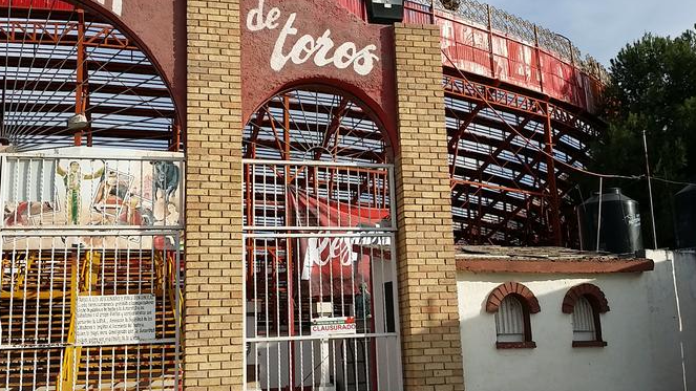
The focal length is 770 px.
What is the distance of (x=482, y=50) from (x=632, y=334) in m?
13.8

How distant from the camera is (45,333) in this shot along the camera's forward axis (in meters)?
14.6

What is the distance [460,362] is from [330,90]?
3554 mm

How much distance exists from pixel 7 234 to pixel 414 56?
4.98 meters

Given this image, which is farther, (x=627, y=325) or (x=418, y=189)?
(x=627, y=325)

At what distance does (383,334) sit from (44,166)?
4129 millimetres

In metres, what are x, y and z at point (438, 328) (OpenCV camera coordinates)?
(1.02, 1.51, 8.71)

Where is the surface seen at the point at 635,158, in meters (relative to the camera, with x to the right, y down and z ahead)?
(9.68, -1.24, 25.90)

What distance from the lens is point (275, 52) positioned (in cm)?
885

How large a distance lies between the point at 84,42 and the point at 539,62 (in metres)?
14.8

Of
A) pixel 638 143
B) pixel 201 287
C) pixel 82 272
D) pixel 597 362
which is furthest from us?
pixel 638 143

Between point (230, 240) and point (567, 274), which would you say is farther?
point (567, 274)

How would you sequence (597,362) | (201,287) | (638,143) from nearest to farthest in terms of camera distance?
(201,287) → (597,362) → (638,143)

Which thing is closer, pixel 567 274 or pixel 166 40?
pixel 166 40

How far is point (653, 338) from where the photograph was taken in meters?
12.6

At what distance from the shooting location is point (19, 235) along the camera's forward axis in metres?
7.89

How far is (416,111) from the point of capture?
9162 millimetres

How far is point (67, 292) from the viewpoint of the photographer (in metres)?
14.7

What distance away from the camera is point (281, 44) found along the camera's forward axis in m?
8.89

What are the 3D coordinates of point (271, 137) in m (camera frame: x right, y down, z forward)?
(-2.50, -1.89, 25.09)

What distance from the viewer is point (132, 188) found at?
915cm

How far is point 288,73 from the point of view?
29.0ft

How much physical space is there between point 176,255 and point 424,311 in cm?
281
